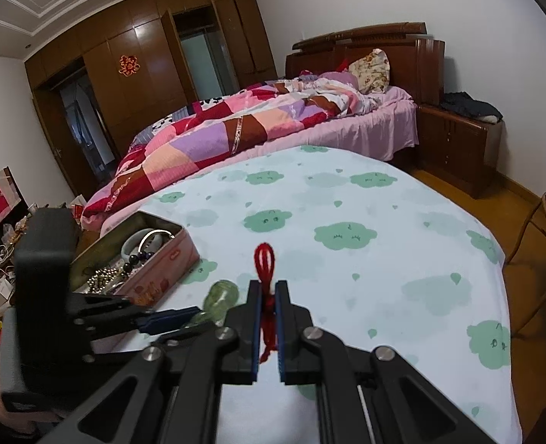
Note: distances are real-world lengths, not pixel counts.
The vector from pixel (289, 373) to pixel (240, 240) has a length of 9.2 inches.
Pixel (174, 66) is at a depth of 97.7 inches.
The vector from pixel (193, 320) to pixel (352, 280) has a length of 5.8 inches.
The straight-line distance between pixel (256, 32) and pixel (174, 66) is 51.0 inches.
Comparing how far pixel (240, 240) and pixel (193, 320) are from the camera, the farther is pixel (240, 240).
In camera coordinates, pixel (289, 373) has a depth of 2.5 inches.
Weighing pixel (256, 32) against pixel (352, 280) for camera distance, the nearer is pixel (352, 280).
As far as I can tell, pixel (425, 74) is 41.5 inches from the camera.
